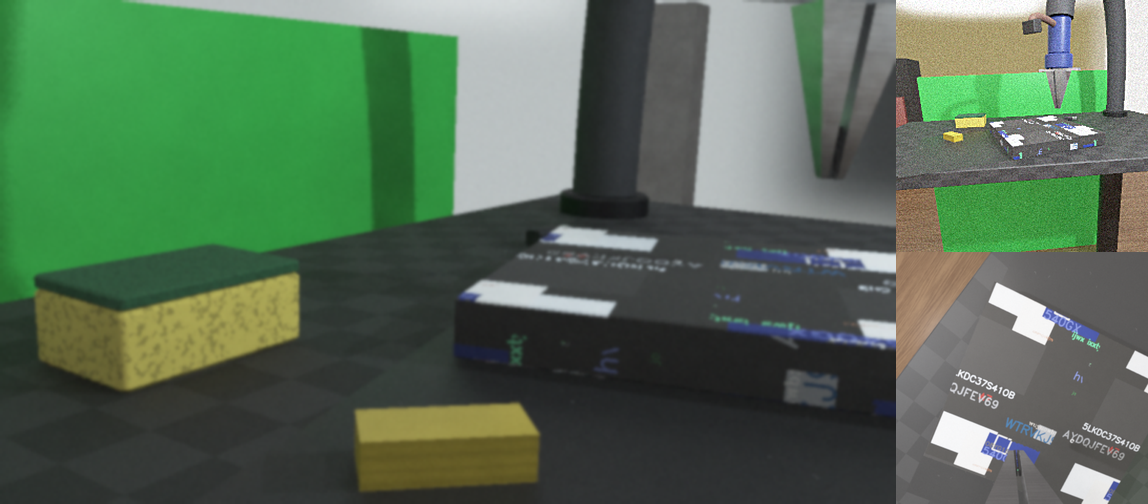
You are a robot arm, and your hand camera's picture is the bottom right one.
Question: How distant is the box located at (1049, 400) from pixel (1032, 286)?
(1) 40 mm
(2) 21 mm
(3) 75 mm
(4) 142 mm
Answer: 4

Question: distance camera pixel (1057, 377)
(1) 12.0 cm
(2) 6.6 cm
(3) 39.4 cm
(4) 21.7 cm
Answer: 4

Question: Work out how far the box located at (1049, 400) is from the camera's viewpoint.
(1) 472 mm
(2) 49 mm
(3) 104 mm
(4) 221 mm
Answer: 4

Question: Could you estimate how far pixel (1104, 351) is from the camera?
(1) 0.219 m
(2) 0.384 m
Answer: 1

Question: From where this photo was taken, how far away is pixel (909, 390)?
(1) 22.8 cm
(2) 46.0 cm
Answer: 1

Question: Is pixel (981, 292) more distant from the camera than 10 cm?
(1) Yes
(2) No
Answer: 1

